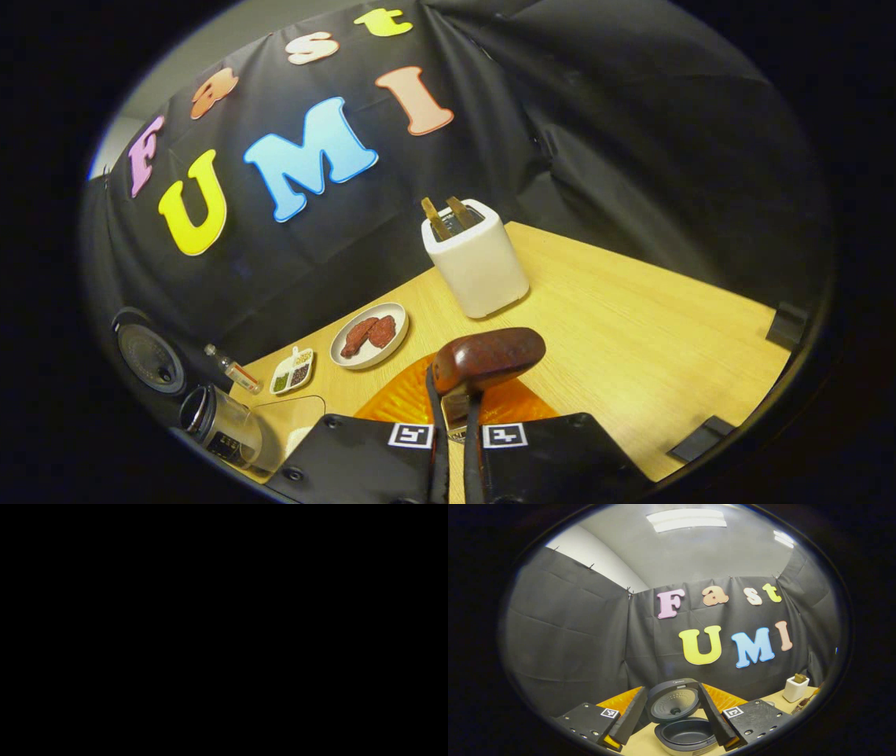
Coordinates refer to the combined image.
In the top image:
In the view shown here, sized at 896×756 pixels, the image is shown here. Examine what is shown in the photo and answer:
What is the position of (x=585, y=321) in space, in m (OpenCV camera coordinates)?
(0.186, 0.108, 0.296)

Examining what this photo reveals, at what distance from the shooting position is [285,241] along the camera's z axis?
648 millimetres

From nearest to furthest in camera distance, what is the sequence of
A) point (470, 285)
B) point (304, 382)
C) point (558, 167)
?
point (470, 285)
point (304, 382)
point (558, 167)

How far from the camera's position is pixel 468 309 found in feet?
1.326

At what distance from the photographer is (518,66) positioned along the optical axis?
1.908 feet

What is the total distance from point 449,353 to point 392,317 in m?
0.488

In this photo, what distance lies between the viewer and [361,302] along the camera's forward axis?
0.757 m

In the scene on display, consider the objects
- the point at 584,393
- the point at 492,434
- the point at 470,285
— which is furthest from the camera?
the point at 470,285

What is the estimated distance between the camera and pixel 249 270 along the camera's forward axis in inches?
24.30

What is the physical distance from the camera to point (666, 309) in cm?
22.3

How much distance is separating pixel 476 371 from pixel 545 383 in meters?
0.236

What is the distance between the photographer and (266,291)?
2.121 feet

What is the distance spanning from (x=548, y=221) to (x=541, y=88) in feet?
1.700

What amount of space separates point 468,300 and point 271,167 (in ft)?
2.340

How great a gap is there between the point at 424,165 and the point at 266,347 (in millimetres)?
902

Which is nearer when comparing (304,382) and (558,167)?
(304,382)

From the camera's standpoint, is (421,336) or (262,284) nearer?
(421,336)

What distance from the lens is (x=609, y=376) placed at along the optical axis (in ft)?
0.660

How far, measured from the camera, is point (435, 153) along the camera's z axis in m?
0.747

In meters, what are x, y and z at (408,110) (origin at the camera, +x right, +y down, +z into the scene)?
(-0.131, -0.515, 0.687)

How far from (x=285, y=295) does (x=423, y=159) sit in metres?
0.658

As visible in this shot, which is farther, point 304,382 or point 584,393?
point 304,382

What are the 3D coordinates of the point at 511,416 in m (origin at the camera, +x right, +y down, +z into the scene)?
(0.024, 0.074, 0.078)
